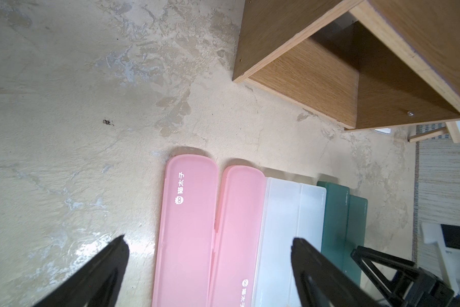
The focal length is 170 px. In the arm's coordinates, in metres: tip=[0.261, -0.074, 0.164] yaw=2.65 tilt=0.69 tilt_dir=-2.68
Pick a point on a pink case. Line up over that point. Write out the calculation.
Pink case: pixel (184, 261)
Where the gripper would land: (167, 200)
Gap right in the image ≈ 0.024 m
Gap up in the image ≈ -0.077 m
Image right, in the arm's axes = (cos(yaw), sin(yaw)) = (cos(2.65), sin(2.65)) = (-0.882, 0.472)
Image up, in the arm's axes = (-sin(yaw), cos(yaw)) = (-0.472, -0.882)
Move = gap right × image right + gap up × image up = 0.024 × (-0.882, 0.472) + (-0.077) × (-0.472, -0.882) = (0.015, 0.079) m
New position = tip + move = (0.261, -0.074) + (0.015, 0.079) = (0.276, 0.005) m
Length of the move = √(0.015² + 0.079²) = 0.080 m
Lined up already (within 0.02 m)? 0.080 ≥ 0.02, so no
